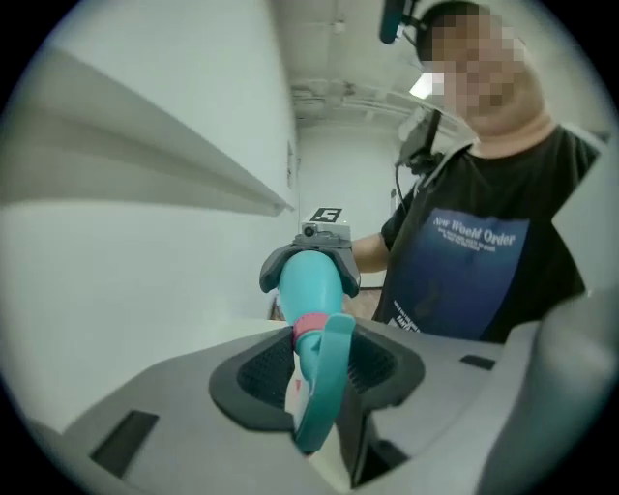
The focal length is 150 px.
[request] What's the camera's distance to the spot at pixel (283,218)? Give it in metres. Digits only.
[reply] 1.92
[request] What's the camera's distance to the spot at pixel (347,124)? Give it in metres. Digits only.
[reply] 2.14
[request] What's the camera's distance to the spot at pixel (205,155)? Give it in metres. Digits only.
[reply] 0.33
[request] What's the camera's distance to the spot at pixel (237,255)? Give it in metres. Digits only.
[reply] 0.78
[request] What's the camera's distance to the spot at pixel (382,211)? Give it in metres. Digits only.
[reply] 2.39
[request] What's the camera's distance to the spot at pixel (374,283)? Give it in metres. Digits only.
[reply] 2.87
[request] In the actual world, the spot at pixel (237,255) is how far from the spot at pixel (382,211)? Give it in metres. Digits only.
[reply] 2.41
